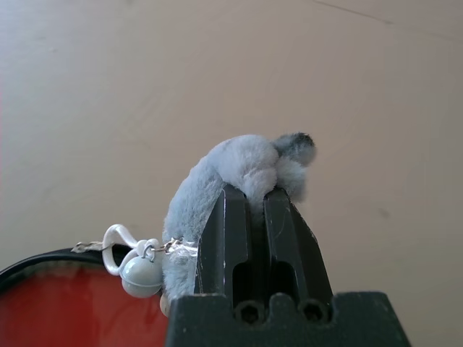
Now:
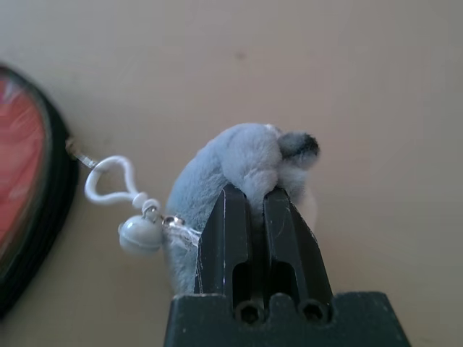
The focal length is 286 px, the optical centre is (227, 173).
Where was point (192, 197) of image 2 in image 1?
moved
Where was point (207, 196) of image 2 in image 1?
moved
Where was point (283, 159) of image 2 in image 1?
moved
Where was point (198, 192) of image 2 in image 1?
moved
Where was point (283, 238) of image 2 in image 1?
on the gripper
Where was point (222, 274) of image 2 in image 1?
on the gripper
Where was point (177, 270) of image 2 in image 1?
moved
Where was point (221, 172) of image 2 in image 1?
moved
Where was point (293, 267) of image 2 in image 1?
on the gripper
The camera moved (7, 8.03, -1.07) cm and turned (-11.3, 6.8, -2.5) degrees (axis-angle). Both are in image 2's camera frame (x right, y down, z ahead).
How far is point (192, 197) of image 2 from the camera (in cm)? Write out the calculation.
In image 1: it moved, so can't triangulate
Depth by eye ≈ 12.1 cm
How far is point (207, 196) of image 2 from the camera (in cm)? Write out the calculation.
In image 1: it moved, so can't triangulate
Depth by eye ≈ 11.8 cm
